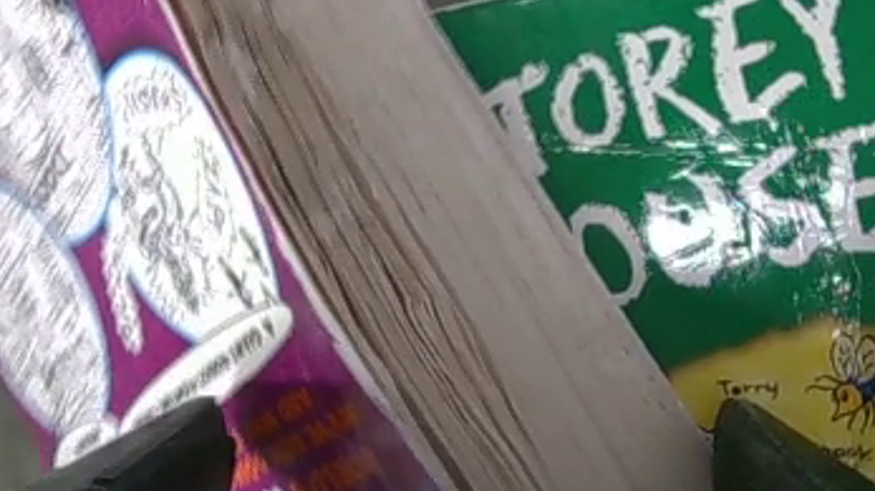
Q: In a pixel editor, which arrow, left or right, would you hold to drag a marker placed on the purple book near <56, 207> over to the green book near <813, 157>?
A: Right.
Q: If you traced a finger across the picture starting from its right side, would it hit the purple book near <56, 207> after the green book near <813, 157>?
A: Yes.
